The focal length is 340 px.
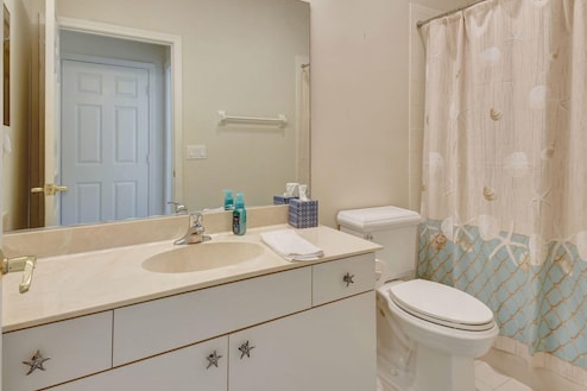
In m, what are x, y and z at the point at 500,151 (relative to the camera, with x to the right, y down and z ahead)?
(1.03, -0.22, 1.62)

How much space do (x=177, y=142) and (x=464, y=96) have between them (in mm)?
1496

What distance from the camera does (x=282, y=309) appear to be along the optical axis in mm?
1111

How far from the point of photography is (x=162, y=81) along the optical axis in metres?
1.37

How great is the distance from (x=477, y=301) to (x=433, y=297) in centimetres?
18

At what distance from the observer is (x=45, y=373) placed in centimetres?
81

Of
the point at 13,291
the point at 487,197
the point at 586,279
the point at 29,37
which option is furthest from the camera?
the point at 487,197

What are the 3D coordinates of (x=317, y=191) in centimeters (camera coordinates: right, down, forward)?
(13, -2, 174)

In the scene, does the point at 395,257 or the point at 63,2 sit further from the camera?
the point at 395,257

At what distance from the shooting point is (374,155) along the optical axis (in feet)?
6.27

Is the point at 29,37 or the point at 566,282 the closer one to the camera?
the point at 29,37

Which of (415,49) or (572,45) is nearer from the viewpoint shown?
(572,45)

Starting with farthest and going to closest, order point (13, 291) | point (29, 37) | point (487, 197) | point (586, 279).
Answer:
point (487, 197) → point (586, 279) → point (29, 37) → point (13, 291)

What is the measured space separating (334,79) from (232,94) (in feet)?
1.85

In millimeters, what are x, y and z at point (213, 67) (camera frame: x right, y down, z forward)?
(-349, -564, 1465)

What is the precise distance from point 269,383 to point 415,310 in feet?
2.25

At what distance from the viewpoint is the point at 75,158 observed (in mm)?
1240

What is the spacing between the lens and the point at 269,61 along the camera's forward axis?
158 centimetres

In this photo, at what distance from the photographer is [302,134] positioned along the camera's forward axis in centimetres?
167

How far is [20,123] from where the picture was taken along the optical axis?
3.75ft

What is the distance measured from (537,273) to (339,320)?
0.96 metres

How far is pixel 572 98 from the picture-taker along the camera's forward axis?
1.37 meters

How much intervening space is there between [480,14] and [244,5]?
1.21 m
